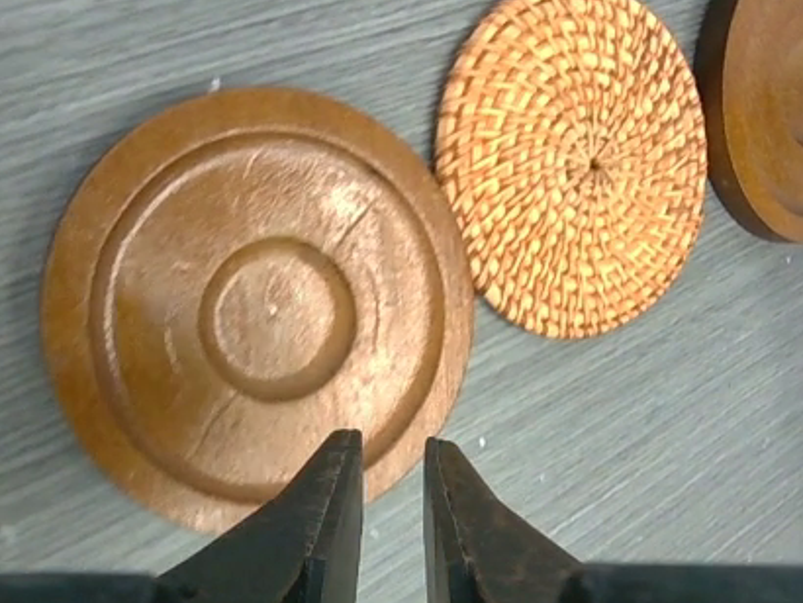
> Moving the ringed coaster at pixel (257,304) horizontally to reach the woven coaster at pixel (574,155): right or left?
Right
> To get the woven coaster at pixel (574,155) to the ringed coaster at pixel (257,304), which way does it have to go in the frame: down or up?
Down
